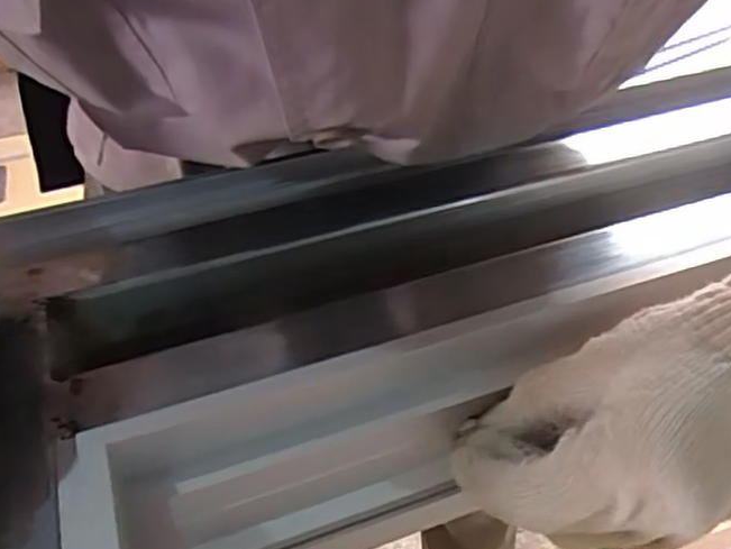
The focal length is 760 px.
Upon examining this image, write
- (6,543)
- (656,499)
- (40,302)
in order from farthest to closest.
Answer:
(40,302) > (6,543) > (656,499)

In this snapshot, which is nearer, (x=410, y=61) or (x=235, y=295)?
(x=410, y=61)

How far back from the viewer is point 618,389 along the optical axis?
0.26 metres

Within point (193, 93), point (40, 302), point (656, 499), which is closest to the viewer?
point (656, 499)

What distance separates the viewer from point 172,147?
36.2 cm

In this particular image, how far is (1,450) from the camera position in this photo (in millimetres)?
300

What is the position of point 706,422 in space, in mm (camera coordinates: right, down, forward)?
(112, 49, 239)

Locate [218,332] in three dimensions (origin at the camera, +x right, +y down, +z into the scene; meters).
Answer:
(-0.071, 0.029, 0.381)

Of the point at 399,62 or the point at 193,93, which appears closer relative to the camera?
the point at 399,62

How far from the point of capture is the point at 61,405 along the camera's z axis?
1.018 ft

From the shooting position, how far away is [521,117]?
1.145 feet

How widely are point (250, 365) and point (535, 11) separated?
22.4 centimetres

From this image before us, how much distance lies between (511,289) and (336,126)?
16.3 cm

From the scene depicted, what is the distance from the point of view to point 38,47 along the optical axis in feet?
0.92

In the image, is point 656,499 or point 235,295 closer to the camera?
point 656,499

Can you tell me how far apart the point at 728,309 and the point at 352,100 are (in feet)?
0.50

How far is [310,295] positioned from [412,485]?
0.395 ft

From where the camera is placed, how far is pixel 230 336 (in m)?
0.39

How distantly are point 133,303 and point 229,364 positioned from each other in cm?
5.4

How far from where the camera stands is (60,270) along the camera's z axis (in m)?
0.39

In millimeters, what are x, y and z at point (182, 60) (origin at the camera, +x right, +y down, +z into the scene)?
(-63, -74, 282)

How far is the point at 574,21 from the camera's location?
0.886 feet

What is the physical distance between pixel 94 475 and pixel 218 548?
66mm
